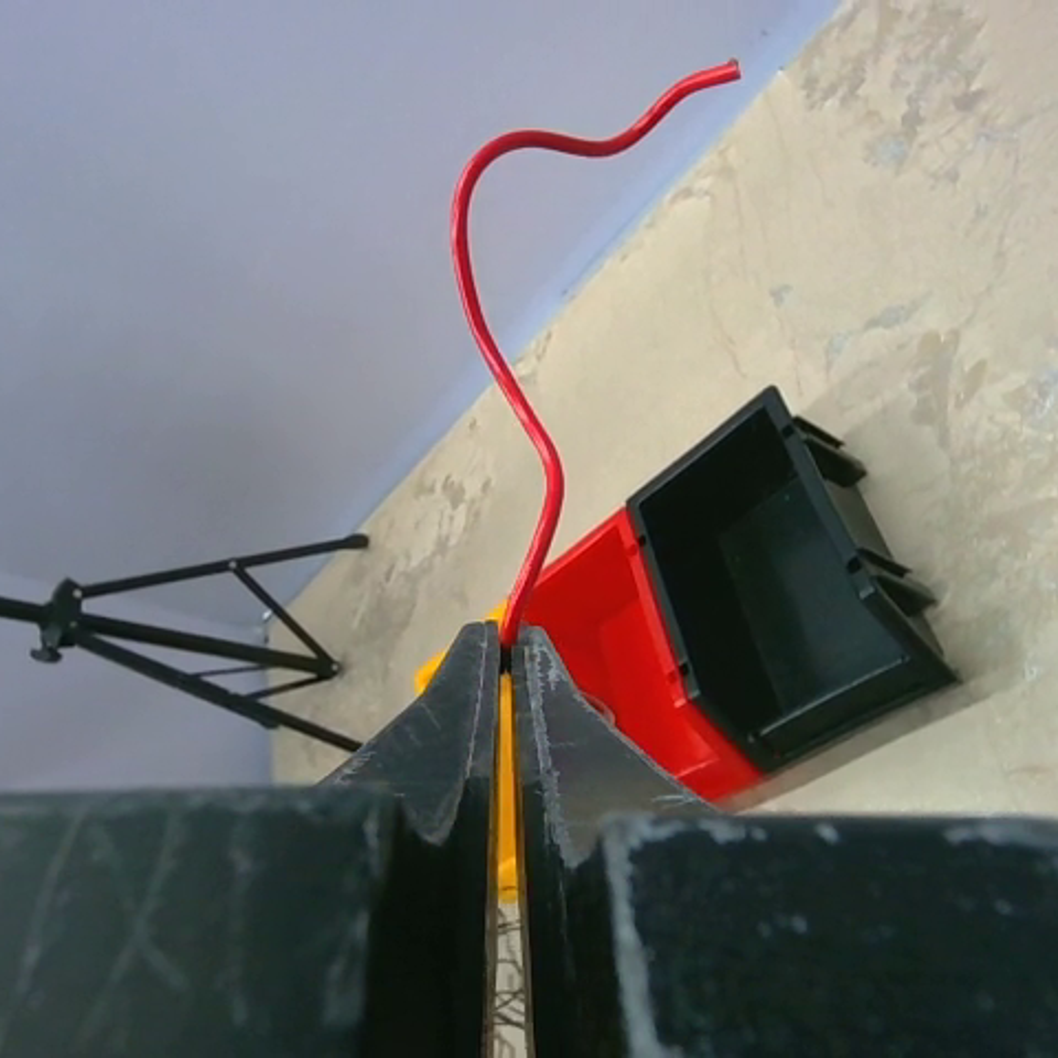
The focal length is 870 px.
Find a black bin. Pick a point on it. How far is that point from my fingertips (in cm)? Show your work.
Where the fingertips would meet: pixel (507, 647), depth ≈ 14.9 cm
Black bin: pixel (790, 605), depth ≈ 52.5 cm
Forward = object depth - fingertip depth = 52.5 - 14.9 = 37.6 cm
Right of the fingertips ≈ 16.7 cm
Down from the fingertips ≈ 2.0 cm
Distance = sqrt(forward^2 + right^2 + down^2) = sqrt(37.6^2 + 16.7^2 + 2.0^2) = 41.2 cm
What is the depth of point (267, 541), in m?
1.043
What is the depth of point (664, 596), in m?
0.507
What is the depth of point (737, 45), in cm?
67.5
